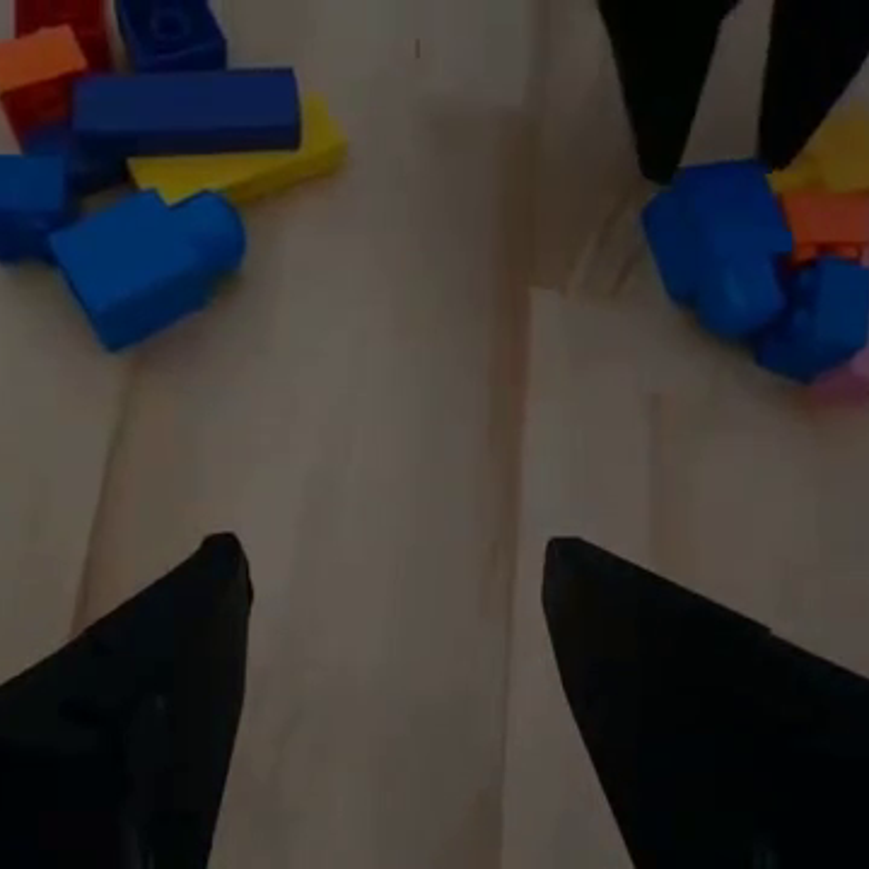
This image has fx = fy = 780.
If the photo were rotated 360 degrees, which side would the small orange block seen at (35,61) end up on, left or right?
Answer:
left
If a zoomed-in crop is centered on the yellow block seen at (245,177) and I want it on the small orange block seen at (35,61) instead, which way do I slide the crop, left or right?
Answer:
left
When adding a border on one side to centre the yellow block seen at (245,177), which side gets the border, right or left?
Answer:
left
